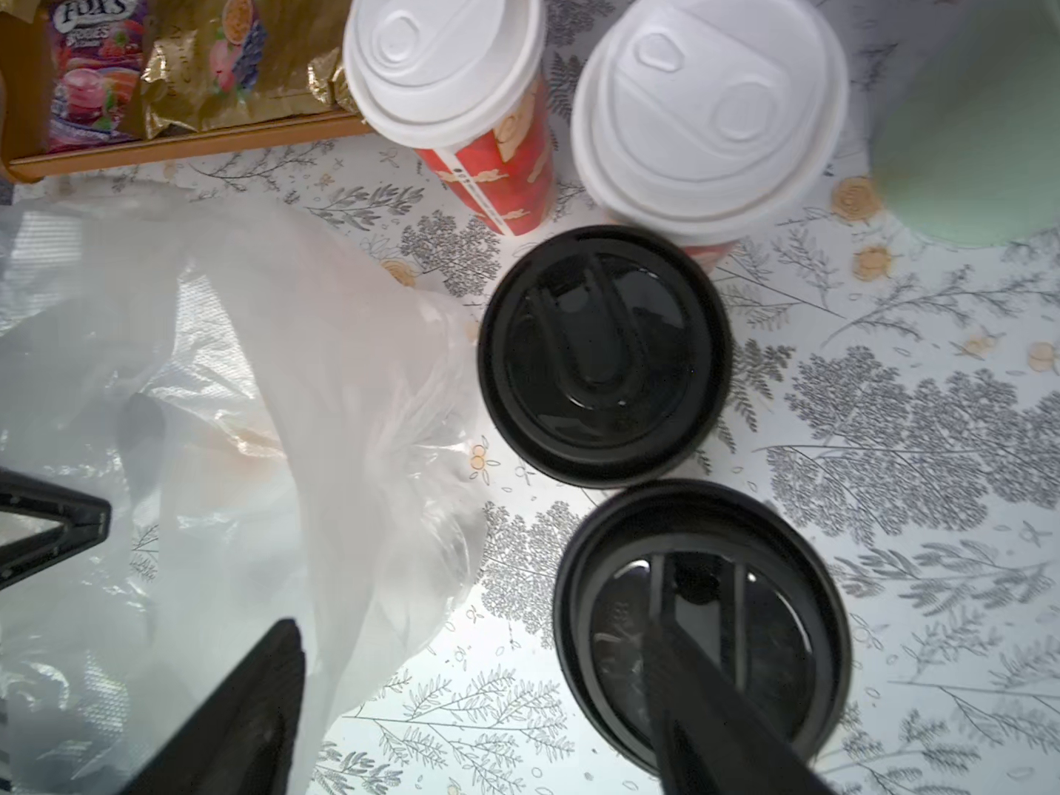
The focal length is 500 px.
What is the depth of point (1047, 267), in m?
0.28
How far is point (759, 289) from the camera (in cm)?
32.1
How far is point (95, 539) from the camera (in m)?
0.19
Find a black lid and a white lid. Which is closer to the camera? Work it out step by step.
Black lid: at (759, 609), depth ≈ 14.6 cm
White lid: at (443, 41), depth ≈ 20.1 cm
Depths: 14.6 < 20.1
Answer: black lid
